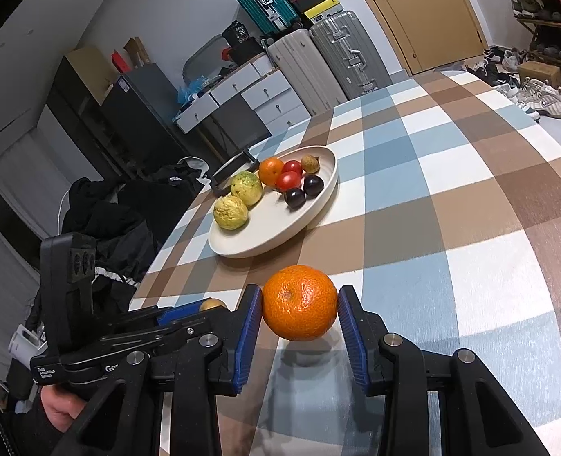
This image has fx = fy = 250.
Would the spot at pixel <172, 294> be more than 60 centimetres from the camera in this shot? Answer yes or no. No.
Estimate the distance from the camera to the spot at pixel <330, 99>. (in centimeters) 158
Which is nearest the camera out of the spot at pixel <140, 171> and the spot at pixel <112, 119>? spot at pixel <112, 119>
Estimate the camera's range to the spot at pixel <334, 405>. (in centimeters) 12
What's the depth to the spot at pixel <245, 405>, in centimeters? 16
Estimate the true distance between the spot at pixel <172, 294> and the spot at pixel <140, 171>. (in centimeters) 249
